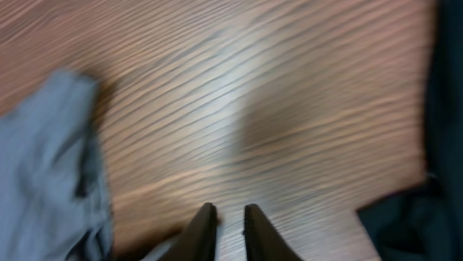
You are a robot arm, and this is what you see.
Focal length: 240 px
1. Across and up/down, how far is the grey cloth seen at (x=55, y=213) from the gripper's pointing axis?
21.1 centimetres left, 13.8 centimetres down
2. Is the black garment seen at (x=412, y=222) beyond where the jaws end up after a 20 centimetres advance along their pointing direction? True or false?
false
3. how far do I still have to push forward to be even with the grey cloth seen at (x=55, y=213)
14.0 centimetres
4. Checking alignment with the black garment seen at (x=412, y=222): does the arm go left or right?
right
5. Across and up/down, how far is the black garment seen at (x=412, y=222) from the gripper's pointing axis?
17.7 centimetres right, 10.4 centimetres down
